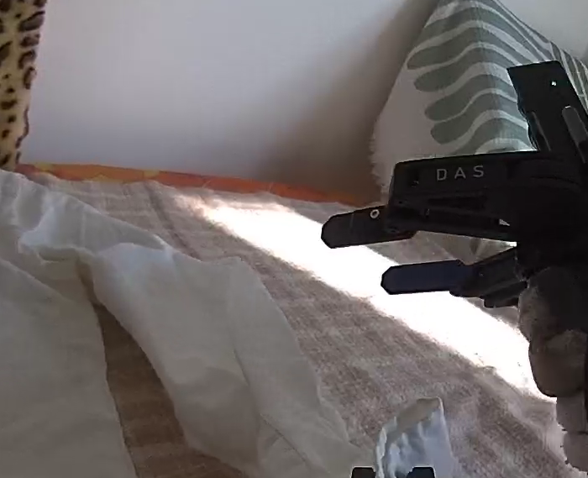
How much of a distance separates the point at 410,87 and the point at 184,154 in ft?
1.175

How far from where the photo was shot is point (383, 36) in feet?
2.673

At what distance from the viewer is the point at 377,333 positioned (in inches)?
16.29

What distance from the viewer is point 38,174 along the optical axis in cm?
47.9

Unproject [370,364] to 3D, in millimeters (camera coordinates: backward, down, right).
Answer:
(-366, 91, 56)

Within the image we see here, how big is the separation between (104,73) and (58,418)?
0.498 meters

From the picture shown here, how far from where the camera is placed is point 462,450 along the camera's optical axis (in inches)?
11.90

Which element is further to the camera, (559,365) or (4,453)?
(4,453)

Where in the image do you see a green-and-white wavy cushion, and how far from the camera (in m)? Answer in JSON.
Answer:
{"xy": [470, 77], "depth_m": 0.740}

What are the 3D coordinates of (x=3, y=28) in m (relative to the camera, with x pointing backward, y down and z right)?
(-0.436, -0.226, -0.300)

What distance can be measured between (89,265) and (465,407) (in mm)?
291

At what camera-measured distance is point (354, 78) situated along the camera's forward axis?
830 mm

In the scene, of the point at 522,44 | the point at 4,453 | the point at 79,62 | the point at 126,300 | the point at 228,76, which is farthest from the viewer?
the point at 522,44

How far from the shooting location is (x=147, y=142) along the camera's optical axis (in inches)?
27.24

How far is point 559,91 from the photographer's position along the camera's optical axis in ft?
0.818

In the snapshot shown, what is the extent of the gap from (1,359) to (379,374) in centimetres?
25.5

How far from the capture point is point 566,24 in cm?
102.7

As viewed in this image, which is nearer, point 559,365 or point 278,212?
point 559,365
